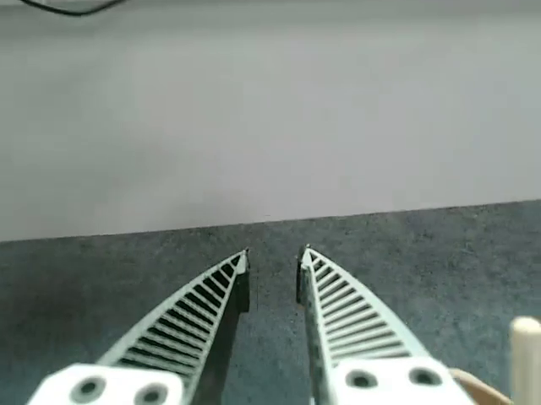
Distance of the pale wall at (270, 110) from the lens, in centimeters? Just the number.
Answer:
32.8
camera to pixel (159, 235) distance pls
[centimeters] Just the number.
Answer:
44.6
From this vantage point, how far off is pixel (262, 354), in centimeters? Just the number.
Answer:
34.1
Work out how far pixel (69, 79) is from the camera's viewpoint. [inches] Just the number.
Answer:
11.6
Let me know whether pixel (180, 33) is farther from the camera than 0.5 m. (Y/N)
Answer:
N
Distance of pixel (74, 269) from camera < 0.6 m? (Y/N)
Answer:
Y
